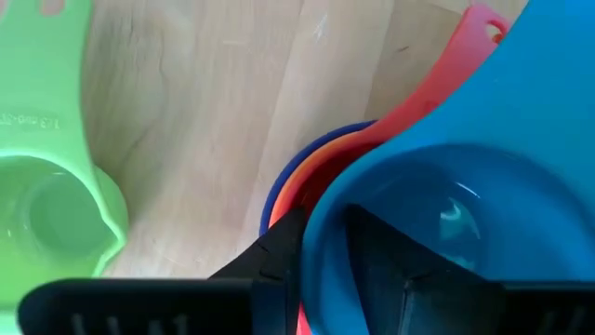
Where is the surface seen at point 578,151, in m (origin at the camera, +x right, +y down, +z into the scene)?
(0.080, -0.006, 0.085)

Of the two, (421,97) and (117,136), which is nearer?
(421,97)

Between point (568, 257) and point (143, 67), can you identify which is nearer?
point (568, 257)

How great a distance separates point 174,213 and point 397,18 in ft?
0.519

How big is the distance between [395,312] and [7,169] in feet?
0.509

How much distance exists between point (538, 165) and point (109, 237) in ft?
0.593

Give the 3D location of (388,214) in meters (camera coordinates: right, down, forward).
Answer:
(0.034, 0.017, 0.115)

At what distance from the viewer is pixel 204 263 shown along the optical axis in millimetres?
158

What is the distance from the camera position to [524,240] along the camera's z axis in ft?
0.339

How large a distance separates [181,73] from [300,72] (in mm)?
61

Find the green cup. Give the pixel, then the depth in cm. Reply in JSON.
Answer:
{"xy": [46, 177], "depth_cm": 14.4}

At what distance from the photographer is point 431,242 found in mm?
117

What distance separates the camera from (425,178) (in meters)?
0.111

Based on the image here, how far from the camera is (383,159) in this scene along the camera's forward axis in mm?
88

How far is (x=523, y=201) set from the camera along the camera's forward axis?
0.099m

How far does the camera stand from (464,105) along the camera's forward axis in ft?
0.283

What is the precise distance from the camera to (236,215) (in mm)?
159

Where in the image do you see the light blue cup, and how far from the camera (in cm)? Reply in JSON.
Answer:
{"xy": [465, 186], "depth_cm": 11.0}

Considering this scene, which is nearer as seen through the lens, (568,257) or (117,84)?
(568,257)
